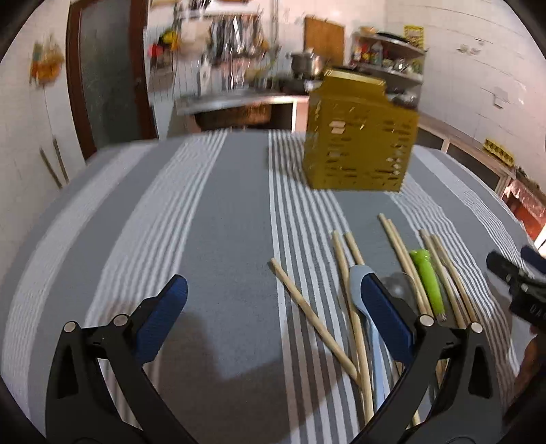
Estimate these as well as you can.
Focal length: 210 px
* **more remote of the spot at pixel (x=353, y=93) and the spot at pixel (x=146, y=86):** the spot at pixel (x=146, y=86)
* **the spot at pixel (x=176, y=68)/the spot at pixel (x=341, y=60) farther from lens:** the spot at pixel (x=341, y=60)
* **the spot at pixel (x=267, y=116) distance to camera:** 109.2 cm
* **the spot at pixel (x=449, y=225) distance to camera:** 22.4 cm
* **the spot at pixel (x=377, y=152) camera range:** 24.8 cm
